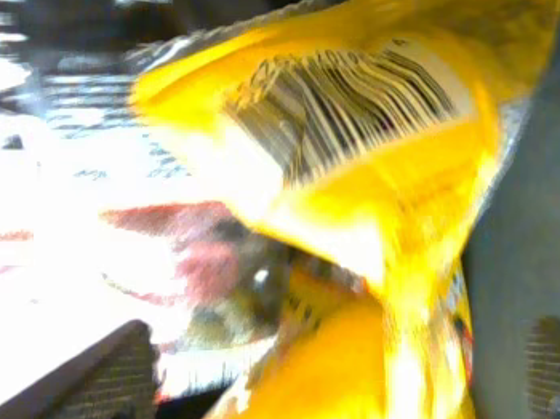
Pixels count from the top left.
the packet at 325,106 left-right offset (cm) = left by 0.2
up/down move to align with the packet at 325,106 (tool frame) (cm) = up by 4.2
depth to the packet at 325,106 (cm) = 9.4
